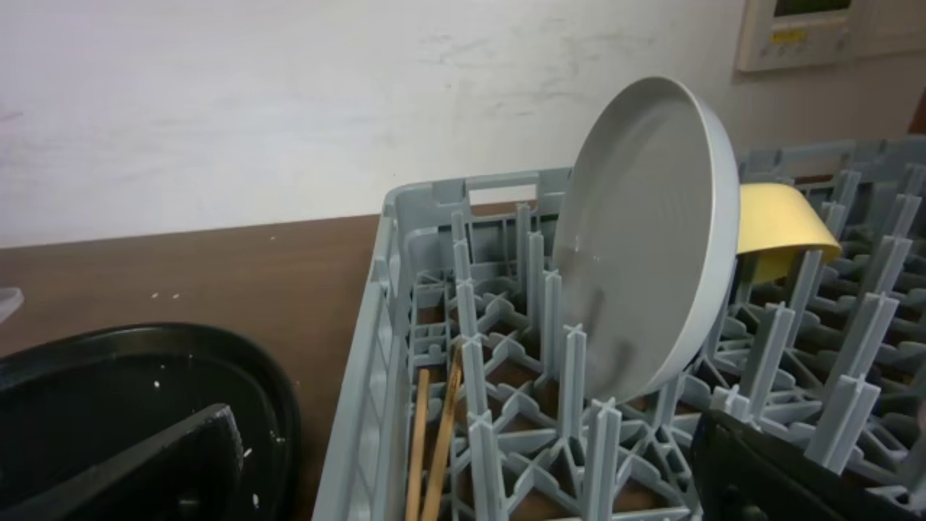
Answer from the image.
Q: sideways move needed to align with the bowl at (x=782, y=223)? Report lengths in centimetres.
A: right 19.0 centimetres
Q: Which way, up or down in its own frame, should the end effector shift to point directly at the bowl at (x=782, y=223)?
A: down
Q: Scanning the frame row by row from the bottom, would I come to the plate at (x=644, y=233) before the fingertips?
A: no
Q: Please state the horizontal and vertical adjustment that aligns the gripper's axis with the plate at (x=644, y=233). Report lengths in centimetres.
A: right 10.9 centimetres; down 3.0 centimetres
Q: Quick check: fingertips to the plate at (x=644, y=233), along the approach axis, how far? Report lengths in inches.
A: about 7.4 inches
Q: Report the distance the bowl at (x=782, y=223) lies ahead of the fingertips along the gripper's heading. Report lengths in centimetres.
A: about 19.0 centimetres
